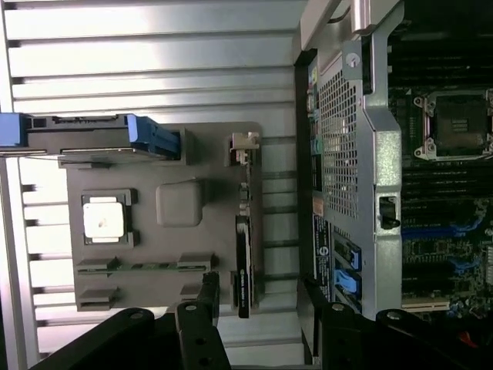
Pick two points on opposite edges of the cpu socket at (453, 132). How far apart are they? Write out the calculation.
Real size ≈ 7.4 cm
Endpoints: (453, 91), (454, 159)
Size in pixels = √((454 - 453)² + (159 - 91)²) = 68 px
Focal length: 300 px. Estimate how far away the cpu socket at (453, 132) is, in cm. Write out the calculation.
Distance = focal length × real size / size in pixels = 300 × 7.4 / 68 = 32.6 cm
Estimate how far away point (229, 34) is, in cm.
33.7
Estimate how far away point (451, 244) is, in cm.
33.9
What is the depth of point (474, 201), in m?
0.335
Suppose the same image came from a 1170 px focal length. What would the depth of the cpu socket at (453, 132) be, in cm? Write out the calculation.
Distance = focal length × real size / size in pixels = 1170 × 7.4 / 68 = 127.3 cm
